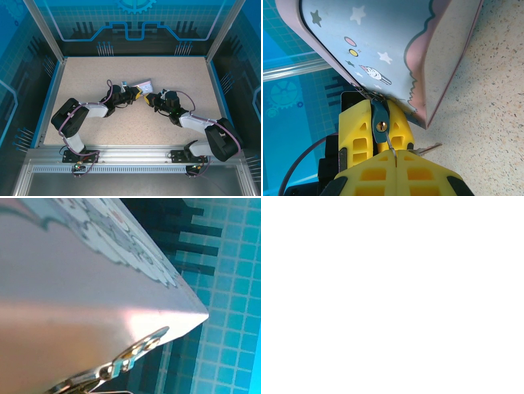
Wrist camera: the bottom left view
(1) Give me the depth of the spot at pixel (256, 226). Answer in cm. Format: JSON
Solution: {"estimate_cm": 72.1}
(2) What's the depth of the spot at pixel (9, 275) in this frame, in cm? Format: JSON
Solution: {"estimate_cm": 4.0}
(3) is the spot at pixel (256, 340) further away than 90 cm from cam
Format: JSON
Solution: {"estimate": false}
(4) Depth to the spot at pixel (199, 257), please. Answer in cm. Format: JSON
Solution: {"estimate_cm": 71.0}
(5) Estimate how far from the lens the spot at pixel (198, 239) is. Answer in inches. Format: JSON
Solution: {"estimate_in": 28.2}
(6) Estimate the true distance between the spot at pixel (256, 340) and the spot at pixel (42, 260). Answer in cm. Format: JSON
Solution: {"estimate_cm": 69.4}
